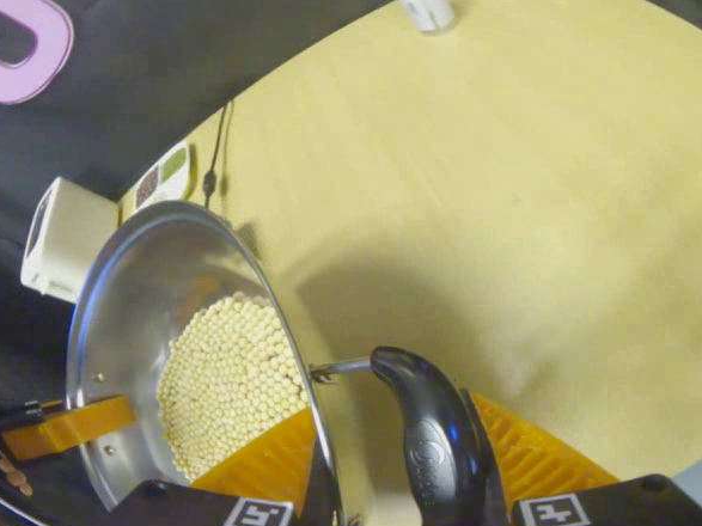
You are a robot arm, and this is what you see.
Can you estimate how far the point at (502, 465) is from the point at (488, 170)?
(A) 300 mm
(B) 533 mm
A
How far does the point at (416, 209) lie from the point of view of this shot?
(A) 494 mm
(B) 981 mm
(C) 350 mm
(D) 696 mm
C
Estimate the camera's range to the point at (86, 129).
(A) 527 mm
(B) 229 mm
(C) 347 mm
A
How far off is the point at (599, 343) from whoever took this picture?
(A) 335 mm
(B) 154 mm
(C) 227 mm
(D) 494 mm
C
